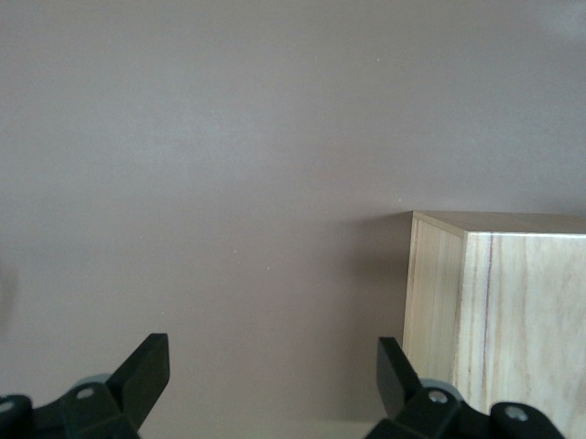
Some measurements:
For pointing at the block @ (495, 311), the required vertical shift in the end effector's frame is down.
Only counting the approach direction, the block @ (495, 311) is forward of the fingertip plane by 9.9 in.
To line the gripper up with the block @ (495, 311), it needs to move 9.8 in to the right.
